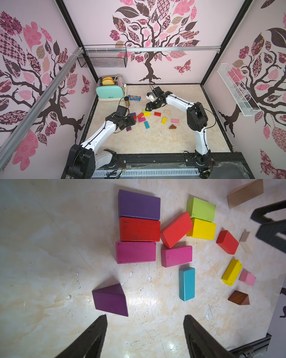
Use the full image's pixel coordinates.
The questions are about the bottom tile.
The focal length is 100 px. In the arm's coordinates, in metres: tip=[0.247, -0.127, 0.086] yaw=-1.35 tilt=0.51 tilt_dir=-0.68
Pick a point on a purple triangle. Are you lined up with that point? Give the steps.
Purple triangle: at (110, 299)
Going straight down, the gripper lands at: (125, 290)
Error right in the picture ≈ -0.026 m
Error up in the picture ≈ 0.002 m
Picture right, in the arm's axes = (cos(yaw), sin(yaw)) = (cos(-1.35), sin(-1.35)) = (0.219, -0.976)
Picture up, in the arm's axes = (-sin(yaw), cos(yaw)) = (0.976, 0.219)
Move = error right × picture right + error up × picture up = -0.026 × (0.219, -0.976) + 0.002 × (0.976, 0.219) = (-0.004, 0.026) m
Goal = tip + move = (0.247, -0.127) + (-0.004, 0.026) = (0.243, -0.101) m
Length of the move = √((-0.004)² + 0.026²) = 0.026 m
Lined up (within 0.02 m)? 0.026 ≥ 0.02, so no
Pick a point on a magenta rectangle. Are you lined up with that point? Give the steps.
Magenta rectangle: at (136, 252)
Going straight down, the gripper lands at: (125, 290)
Error right in the picture ≈ 0.015 m
Error up in the picture ≈ 0.058 m
Picture right, in the arm's axes = (cos(yaw), sin(yaw)) = (cos(-1.35), sin(-1.35)) = (0.219, -0.976)
Picture up, in the arm's axes = (-sin(yaw), cos(yaw)) = (0.976, 0.219)
Move = error right × picture right + error up × picture up = 0.015 × (0.219, -0.976) + 0.058 × (0.976, 0.219) = (0.060, -0.002) m
Goal = tip + move = (0.247, -0.127) + (0.060, -0.002) = (0.307, -0.129) m
Length of the move = √(0.060² + (-0.002)²) = 0.060 m
Lined up (within 0.02 m)? 0.060 ≥ 0.02, so no
